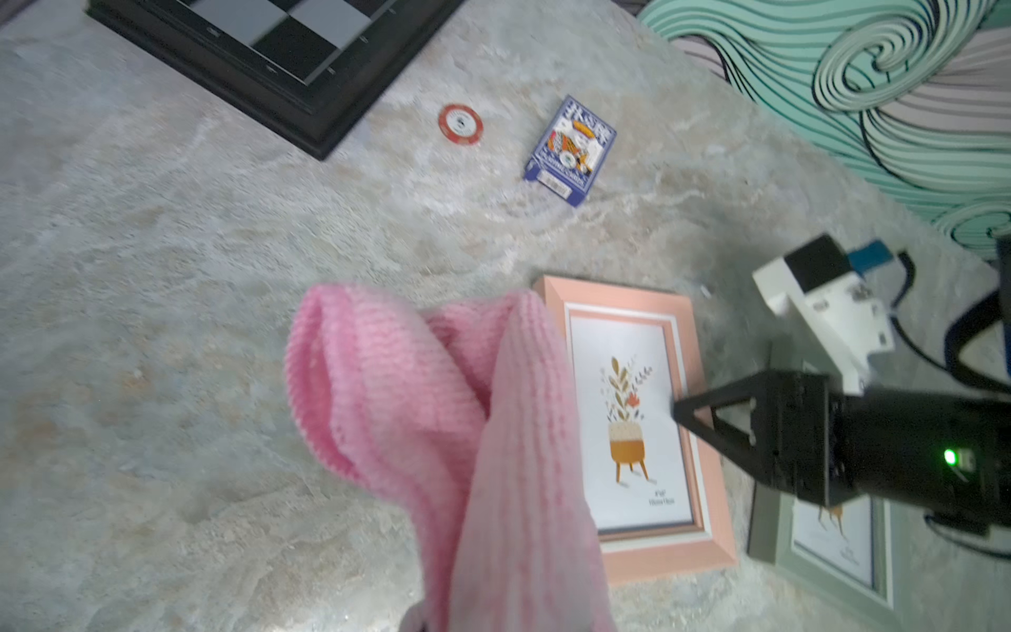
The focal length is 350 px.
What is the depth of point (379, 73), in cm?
27.8
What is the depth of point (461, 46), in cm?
33.9
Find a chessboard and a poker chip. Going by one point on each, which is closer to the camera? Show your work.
Chessboard: at (300, 62), depth ~ 24.1 cm
Poker chip: at (461, 126), depth ~ 30.9 cm
Comparison: 24.1 < 30.9
Closer to the camera: chessboard
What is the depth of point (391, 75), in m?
0.292
